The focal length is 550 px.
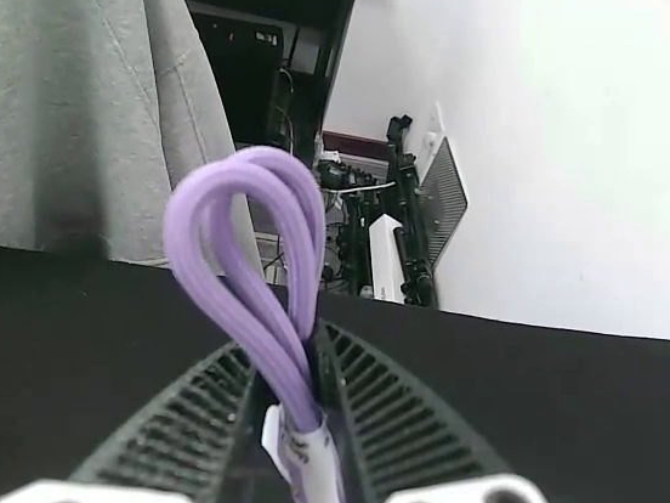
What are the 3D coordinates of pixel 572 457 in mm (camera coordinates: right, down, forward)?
(192, 166, 453)

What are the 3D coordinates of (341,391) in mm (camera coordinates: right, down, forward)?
(1, 28, 110)

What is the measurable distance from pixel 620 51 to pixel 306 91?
1299mm

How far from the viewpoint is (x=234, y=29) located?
1577 millimetres

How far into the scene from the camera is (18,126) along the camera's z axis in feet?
1.604

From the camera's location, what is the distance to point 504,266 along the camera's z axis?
1.048 meters

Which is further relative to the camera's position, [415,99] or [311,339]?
[415,99]

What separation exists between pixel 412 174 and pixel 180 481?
155.3 centimetres

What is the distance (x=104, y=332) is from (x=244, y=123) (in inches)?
57.53

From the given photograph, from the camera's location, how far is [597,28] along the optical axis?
2.787 feet

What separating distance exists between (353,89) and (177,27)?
4.655 ft

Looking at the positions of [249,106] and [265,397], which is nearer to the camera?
[265,397]

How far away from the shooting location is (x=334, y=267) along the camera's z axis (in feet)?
5.041

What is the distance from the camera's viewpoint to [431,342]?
1.657 ft

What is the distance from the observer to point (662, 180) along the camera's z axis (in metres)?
0.688

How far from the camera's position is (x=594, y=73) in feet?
2.782

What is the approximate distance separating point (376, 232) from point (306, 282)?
1325 millimetres

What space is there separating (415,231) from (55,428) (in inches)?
43.40

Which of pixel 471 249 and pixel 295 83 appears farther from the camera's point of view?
pixel 295 83

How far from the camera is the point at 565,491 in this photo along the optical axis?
16.98 inches

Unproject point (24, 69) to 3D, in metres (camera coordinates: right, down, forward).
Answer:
(-0.262, -0.153, 0.461)

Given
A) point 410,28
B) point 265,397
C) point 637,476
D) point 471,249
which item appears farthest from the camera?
point 410,28

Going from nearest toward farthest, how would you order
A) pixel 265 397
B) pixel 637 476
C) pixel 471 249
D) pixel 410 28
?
pixel 265 397 → pixel 637 476 → pixel 471 249 → pixel 410 28
